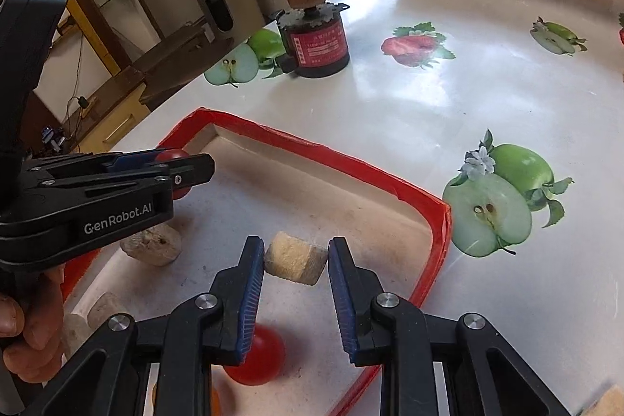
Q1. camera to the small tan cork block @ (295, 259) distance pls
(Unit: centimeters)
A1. 11.3cm

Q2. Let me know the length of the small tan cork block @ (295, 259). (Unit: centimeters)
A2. 2.4cm

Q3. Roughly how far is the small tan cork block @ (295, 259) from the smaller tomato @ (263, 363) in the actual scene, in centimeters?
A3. 5.2cm

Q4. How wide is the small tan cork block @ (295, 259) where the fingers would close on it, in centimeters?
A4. 1.7cm

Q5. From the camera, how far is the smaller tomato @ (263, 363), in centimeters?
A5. 11.0cm

